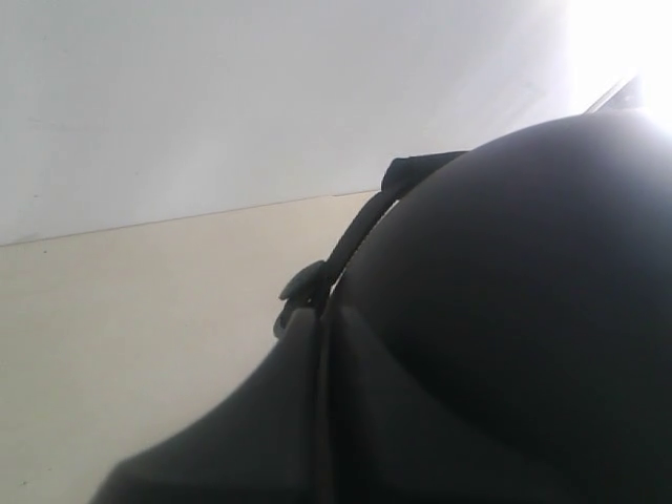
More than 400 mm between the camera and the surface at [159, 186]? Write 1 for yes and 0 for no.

1

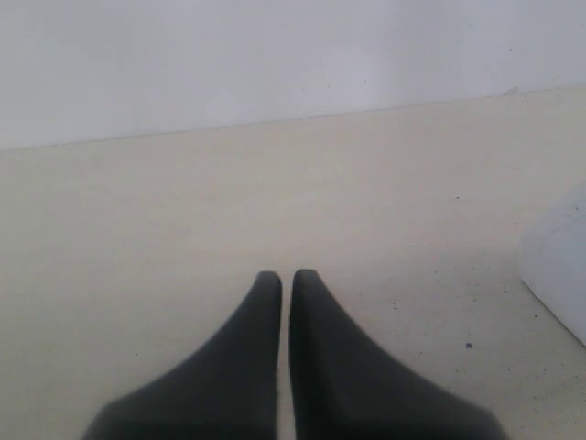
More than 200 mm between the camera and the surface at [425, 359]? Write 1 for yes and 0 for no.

1

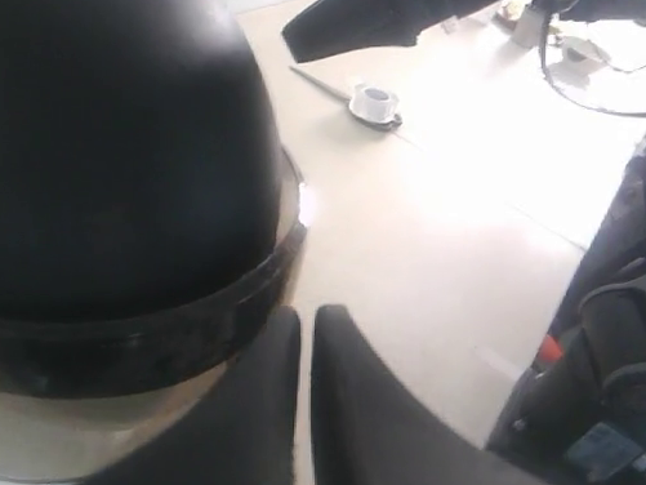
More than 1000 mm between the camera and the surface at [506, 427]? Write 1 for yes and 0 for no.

0

